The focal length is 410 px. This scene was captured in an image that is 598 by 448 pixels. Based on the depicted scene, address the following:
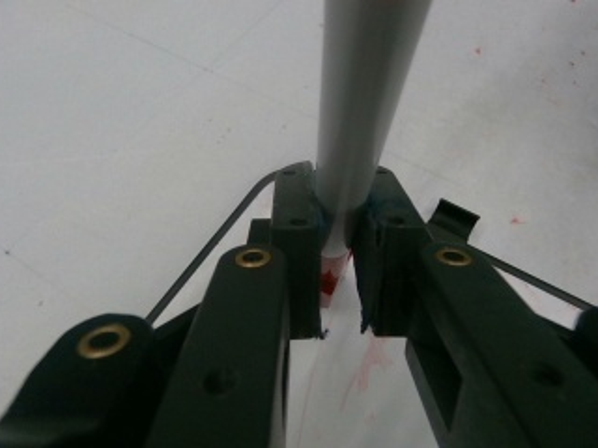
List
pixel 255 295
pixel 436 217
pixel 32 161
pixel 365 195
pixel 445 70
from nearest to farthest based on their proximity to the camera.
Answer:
pixel 255 295 < pixel 365 195 < pixel 436 217 < pixel 32 161 < pixel 445 70

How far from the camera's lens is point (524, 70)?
0.648 ft

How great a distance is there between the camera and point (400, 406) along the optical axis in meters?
0.123

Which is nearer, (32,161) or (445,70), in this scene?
(32,161)

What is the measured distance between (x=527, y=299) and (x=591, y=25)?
172 mm

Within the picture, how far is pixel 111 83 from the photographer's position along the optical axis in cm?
20.1

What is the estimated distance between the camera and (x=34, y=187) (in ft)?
0.564

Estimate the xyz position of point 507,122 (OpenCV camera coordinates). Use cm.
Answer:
(9.5, -4.7, 18.1)

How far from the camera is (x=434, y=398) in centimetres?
7.4

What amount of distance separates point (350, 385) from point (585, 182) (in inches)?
5.10

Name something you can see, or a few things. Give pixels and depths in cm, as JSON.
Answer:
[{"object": "grey marker", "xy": [363, 120], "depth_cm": 6.8}]

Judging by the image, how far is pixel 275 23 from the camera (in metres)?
0.220

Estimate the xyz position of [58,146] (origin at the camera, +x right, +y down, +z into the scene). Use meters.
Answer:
(-0.107, -0.035, 0.183)

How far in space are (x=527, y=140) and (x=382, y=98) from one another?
143 millimetres

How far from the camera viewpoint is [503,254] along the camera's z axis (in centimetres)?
14.9

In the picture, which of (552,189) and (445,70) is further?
(445,70)

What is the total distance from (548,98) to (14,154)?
247mm

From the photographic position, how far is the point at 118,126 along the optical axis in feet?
0.614
